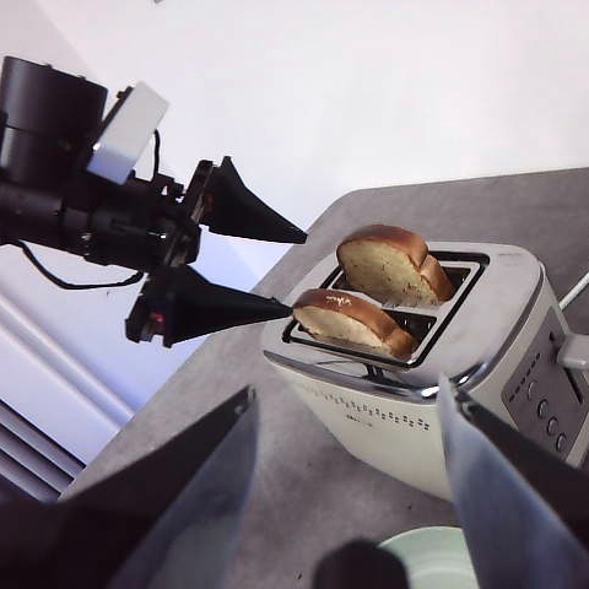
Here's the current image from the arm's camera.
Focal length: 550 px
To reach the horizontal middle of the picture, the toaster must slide left.
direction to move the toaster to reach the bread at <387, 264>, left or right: left
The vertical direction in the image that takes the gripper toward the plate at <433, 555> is down.
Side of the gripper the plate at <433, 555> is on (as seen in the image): right
